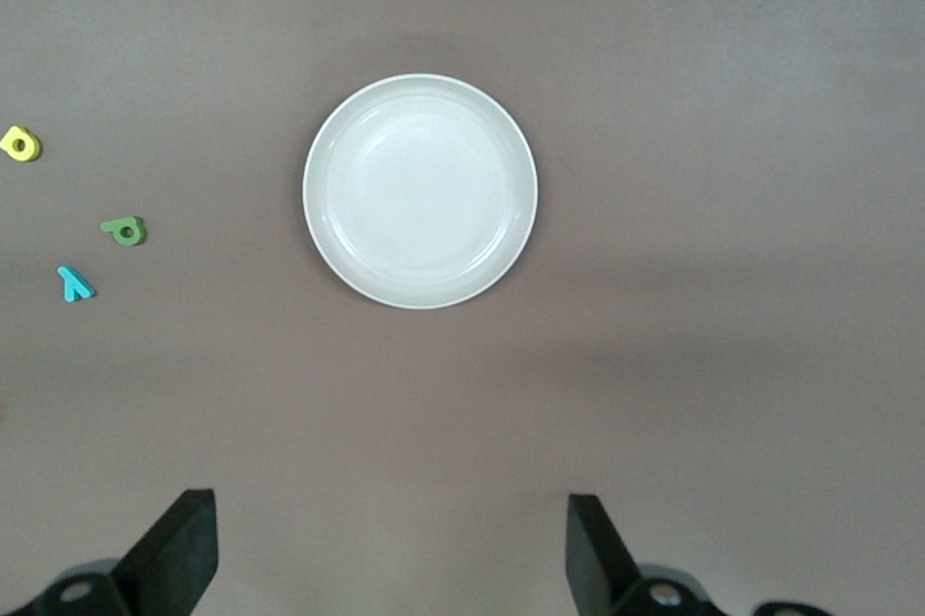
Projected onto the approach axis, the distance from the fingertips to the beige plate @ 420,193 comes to 14.8 in.
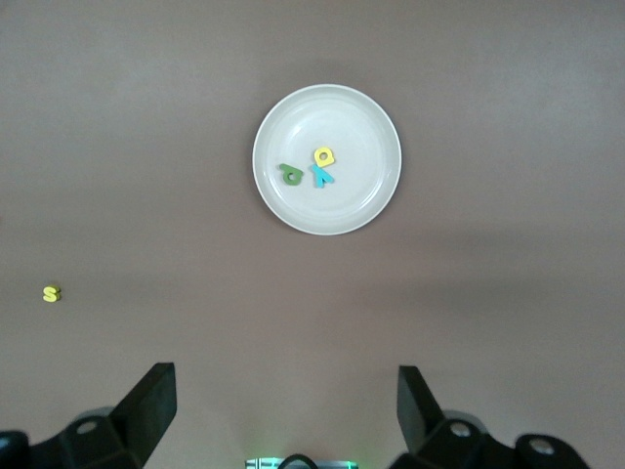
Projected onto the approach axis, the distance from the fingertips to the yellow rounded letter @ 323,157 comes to 14.8 in.
